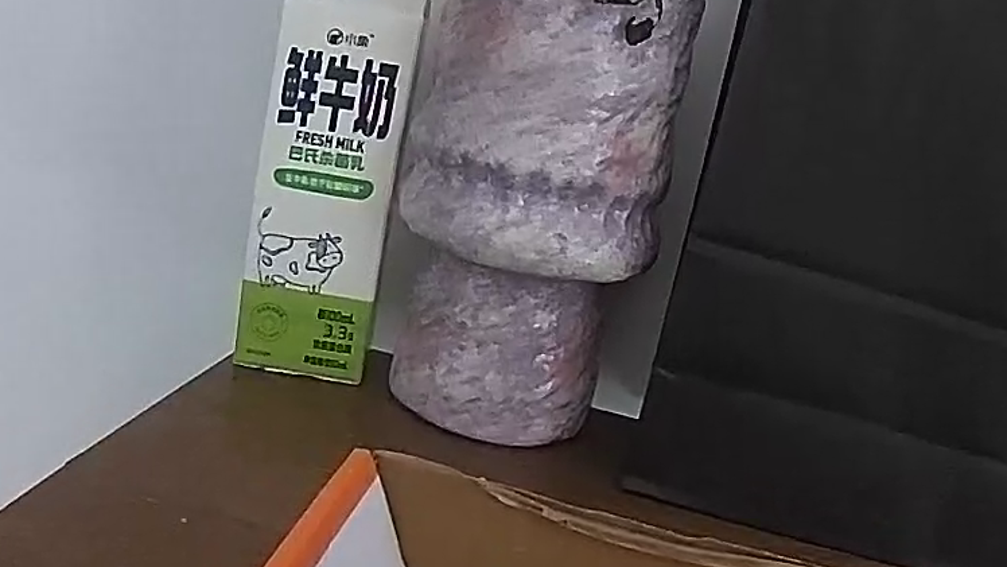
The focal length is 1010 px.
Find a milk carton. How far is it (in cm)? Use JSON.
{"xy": [354, 15], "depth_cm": 48.2}
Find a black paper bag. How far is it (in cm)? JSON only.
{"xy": [983, 131], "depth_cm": 43.0}
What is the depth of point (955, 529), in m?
0.477
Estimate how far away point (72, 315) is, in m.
0.684
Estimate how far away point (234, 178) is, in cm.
62.5
